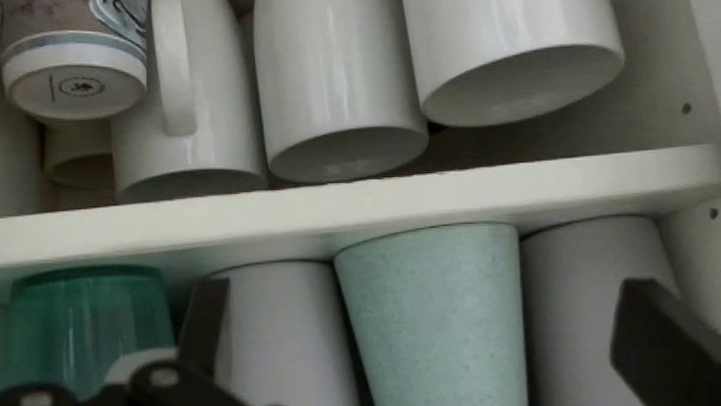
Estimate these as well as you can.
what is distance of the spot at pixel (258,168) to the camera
44.5 centimetres
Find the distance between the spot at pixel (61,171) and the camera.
49.0 centimetres
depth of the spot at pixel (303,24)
39.5 centimetres
